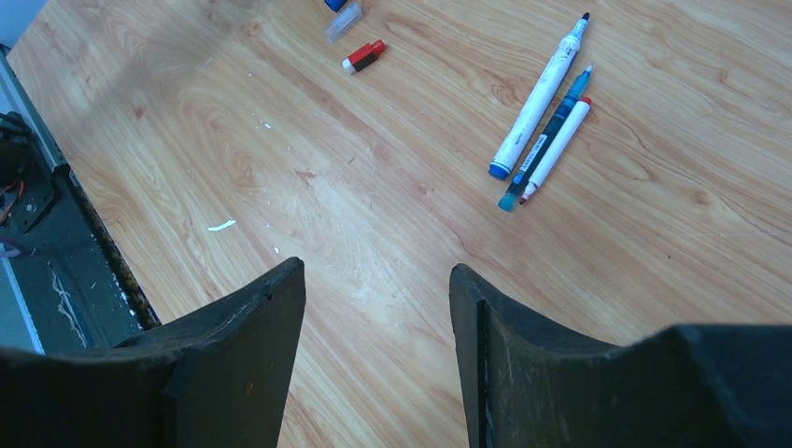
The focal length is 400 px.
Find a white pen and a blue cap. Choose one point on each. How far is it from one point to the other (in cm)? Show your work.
White pen: at (581, 107), depth ~ 27.7 cm
Blue cap: at (499, 173), depth ~ 28.6 cm
Difference across the image ~ 7.1 cm
Depth difference = 28.6 - 27.7 = 0.9 cm
Straight-line distance = sqrt(difference across the image**2 + depth difference**2) = sqrt(7.1**2 + 0.9**2) = 7.2 cm
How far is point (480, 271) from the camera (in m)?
0.287
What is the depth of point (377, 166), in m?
0.336
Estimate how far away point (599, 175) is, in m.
0.272
